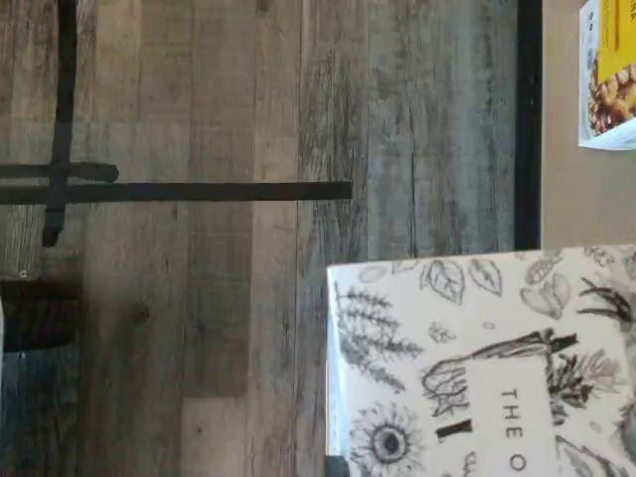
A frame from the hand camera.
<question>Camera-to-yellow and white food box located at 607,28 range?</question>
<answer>498mm</answer>
